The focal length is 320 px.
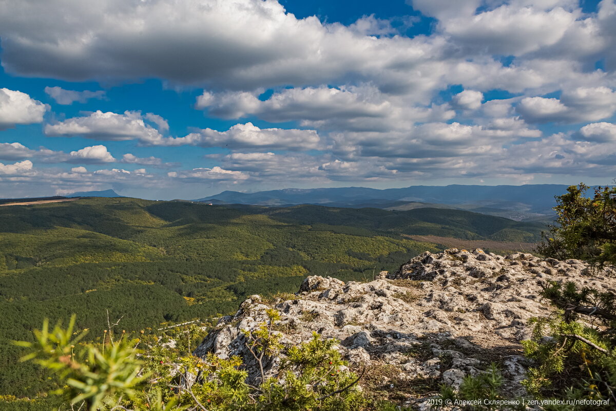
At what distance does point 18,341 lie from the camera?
271cm

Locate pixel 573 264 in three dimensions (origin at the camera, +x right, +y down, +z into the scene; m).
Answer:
(18.91, 4.18, 22.70)

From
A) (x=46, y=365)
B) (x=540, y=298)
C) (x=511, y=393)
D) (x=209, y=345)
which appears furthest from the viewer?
(x=540, y=298)

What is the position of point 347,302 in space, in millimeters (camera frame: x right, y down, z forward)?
(2206, 5365, 17688)

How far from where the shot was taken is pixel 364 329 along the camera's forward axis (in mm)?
13727

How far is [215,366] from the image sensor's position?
7.65 m

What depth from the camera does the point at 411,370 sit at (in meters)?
10.3

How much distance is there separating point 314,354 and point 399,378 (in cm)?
437

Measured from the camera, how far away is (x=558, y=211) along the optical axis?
45.1ft

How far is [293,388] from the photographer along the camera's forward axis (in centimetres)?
623

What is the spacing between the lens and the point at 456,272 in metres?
22.6

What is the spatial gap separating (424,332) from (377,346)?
2.62 m

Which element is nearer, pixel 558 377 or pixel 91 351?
pixel 91 351

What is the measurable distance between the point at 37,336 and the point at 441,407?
8.33 metres

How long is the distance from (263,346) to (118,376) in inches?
200

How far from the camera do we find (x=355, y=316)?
15.2 metres

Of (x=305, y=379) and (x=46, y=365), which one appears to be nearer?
(x=46, y=365)

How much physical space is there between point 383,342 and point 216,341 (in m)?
6.74

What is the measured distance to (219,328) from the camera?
15109 millimetres

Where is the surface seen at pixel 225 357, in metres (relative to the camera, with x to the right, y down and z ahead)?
(-3.18, 5.87, 12.30)

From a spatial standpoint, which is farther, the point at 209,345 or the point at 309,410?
the point at 209,345

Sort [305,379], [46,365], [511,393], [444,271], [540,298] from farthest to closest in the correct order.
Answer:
[444,271] > [540,298] > [511,393] > [305,379] > [46,365]

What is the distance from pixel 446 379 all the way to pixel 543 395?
2.50 m
